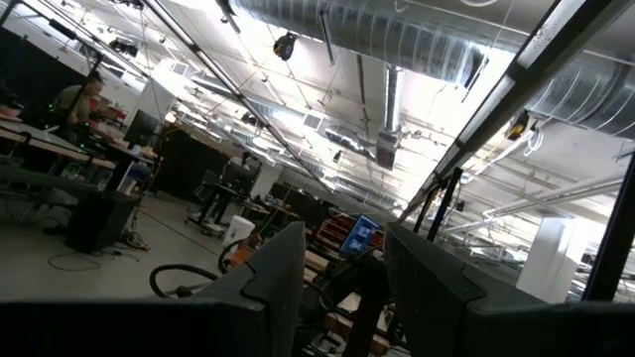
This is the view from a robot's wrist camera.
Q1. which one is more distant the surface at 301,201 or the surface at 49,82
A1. The surface at 301,201, it's more distant.

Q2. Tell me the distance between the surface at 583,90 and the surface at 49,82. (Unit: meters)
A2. Approximately 5.10 metres.

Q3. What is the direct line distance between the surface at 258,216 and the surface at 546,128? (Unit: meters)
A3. Close to 4.24 metres.

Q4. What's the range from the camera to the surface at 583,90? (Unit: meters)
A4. I'd estimate 2.08 metres.

